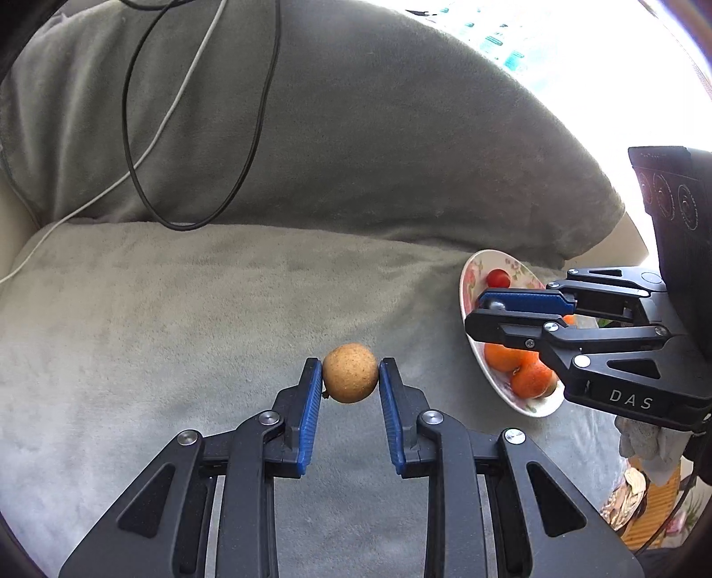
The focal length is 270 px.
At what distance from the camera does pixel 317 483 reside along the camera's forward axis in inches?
5.46

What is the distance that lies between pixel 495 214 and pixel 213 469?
0.340 m

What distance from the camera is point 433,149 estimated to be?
0.651ft

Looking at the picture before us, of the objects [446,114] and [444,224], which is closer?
[446,114]

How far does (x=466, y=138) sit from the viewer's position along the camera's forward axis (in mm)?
188

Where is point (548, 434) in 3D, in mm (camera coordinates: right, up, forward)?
(212, -149, 207)

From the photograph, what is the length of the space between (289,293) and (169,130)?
0.513 ft

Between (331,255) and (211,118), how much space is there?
147mm

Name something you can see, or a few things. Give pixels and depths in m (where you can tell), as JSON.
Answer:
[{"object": "grey plush sofa cushion", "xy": [178, 334], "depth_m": 0.153}, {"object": "black cable", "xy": [261, 111]}, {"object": "back cushion", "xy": [401, 156], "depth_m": 0.202}, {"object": "small round tan fruit", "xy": [350, 378], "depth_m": 0.112}, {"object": "white cable", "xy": [177, 98]}]

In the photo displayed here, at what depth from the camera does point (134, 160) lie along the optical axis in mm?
147

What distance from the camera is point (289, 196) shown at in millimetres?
223

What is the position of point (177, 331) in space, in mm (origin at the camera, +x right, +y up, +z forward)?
(-114, -24, 154)

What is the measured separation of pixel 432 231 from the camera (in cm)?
29.7

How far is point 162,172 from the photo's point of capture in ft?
0.545

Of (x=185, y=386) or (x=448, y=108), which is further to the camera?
(x=448, y=108)

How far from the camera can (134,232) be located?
17.0cm

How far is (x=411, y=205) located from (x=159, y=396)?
0.877ft

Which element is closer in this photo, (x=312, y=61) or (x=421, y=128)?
(x=312, y=61)
